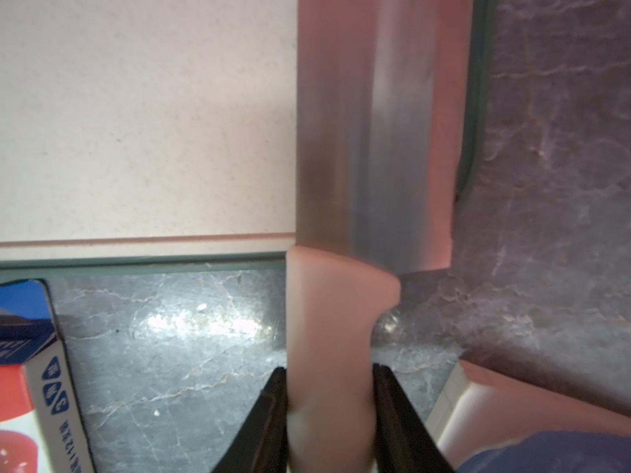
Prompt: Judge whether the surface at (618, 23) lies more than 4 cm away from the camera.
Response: yep

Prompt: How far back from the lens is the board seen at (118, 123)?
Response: about 8.9 cm

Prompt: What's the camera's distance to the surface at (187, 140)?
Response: about 8.9 cm

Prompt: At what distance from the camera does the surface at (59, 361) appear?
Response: about 11.4 cm

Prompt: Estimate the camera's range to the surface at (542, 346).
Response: about 11.1 cm

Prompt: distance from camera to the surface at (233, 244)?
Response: about 9.7 cm

